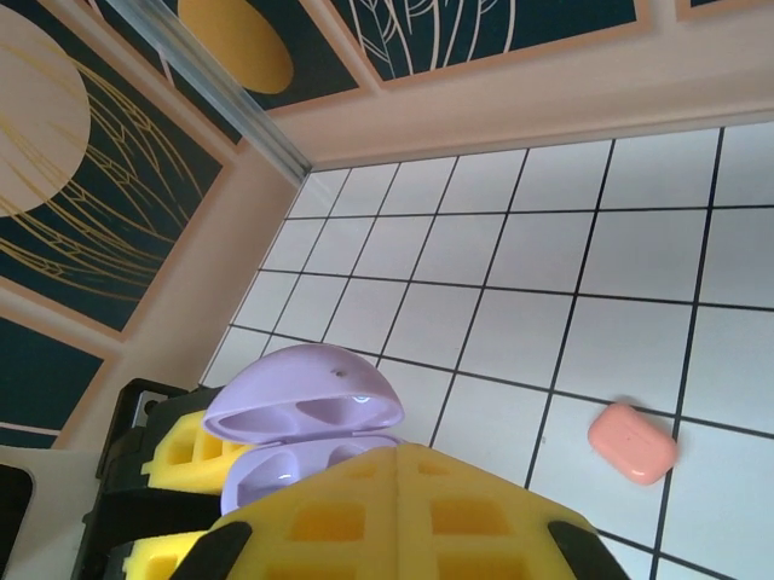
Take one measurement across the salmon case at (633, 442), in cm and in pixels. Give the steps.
True span ≈ 4.2 cm
Opposite edges: (614, 467), (649, 424)
Apparent span = √((649 − 614)² + (467 − 424)²) = 55 px
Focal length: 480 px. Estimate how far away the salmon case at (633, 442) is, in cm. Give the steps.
Distance = focal length × true span / apparent span = 480 × 4.2 / 55 = 36.7 cm
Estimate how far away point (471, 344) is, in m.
0.498
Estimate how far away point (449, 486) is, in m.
0.073
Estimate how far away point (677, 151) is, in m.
0.480
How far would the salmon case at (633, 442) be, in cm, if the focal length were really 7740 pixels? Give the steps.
Distance = focal length × true span / apparent span = 7740 × 4.2 / 55 = 591.1 cm
